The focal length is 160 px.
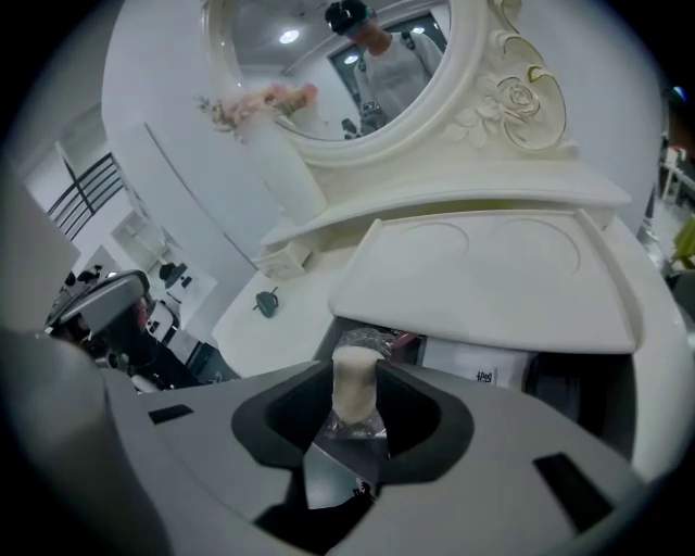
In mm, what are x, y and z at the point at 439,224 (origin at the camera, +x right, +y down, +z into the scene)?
(95, -61, 161)

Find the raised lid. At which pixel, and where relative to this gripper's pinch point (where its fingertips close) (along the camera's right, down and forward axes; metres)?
[482,272], offset (0.104, -0.059, -0.003)

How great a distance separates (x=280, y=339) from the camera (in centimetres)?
26.3

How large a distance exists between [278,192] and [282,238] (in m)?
0.10

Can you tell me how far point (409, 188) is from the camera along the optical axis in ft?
0.75

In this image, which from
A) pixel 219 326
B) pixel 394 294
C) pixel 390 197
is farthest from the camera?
pixel 219 326

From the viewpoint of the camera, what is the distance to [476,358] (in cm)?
10.3

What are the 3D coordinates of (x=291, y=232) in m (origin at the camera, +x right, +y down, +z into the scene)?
(-0.134, -0.106, 0.348)

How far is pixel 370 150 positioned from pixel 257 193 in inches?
17.47

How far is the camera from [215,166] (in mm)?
452

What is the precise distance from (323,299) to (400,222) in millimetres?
178

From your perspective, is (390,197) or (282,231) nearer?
(390,197)

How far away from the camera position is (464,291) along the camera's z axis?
0.331 feet

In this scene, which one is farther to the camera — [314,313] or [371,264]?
[314,313]

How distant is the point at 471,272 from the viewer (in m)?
0.11

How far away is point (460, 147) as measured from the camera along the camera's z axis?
19.3cm

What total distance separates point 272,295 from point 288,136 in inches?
13.25

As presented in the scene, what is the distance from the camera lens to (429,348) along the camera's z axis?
0.12m
